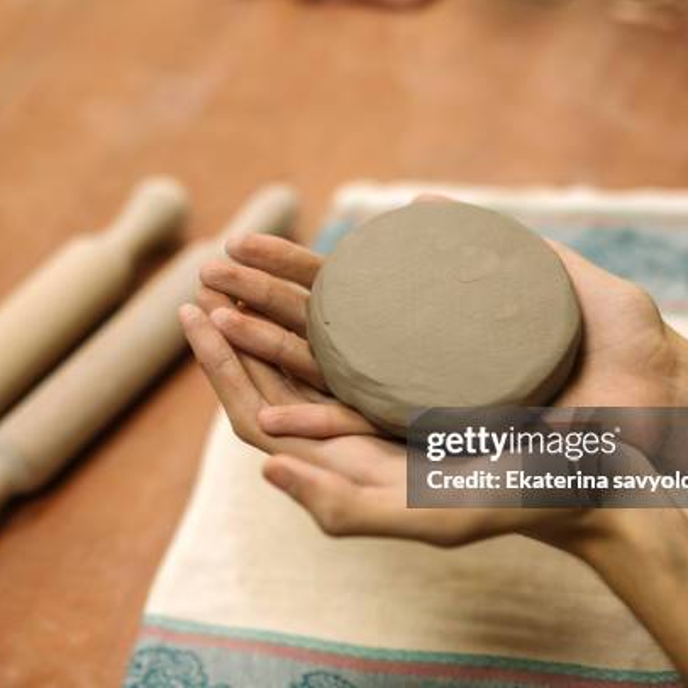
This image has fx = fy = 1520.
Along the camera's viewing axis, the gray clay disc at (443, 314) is 0.692 metres out.
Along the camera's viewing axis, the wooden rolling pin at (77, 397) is 0.849 metres out.
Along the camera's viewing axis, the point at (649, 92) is 1.068 metres out.
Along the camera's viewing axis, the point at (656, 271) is 0.912 metres out.
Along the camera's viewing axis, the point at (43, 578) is 0.821 metres out.
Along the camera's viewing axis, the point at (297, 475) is 0.629 metres out.
